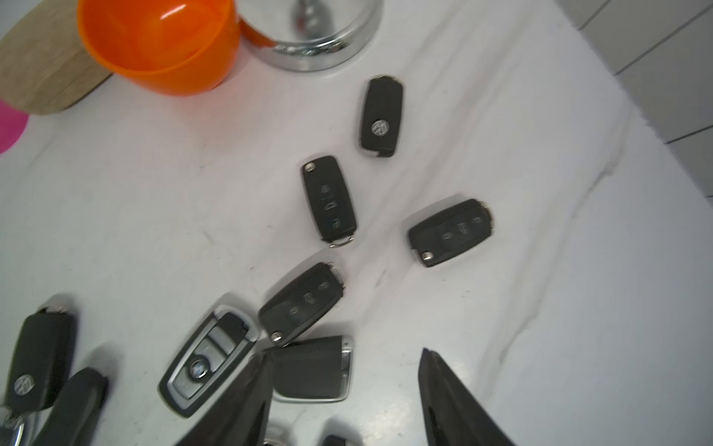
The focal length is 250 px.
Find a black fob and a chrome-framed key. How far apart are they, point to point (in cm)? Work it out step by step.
Black fob: pixel (301, 305), depth ≈ 18.6 cm
Chrome-framed key: pixel (208, 359), depth ≈ 18.0 cm
Gap across the image ≈ 7.4 cm
Depth gap = 18.6 - 18.0 = 0.6 cm
Distance = √(gap across the image² + depth gap²) = √(7.4² + 0.6²) = 7.4 cm
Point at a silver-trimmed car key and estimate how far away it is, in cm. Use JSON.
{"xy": [309, 370], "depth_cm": 18.1}
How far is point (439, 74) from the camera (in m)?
0.233
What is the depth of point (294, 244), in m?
0.210
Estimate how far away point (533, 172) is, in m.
0.216
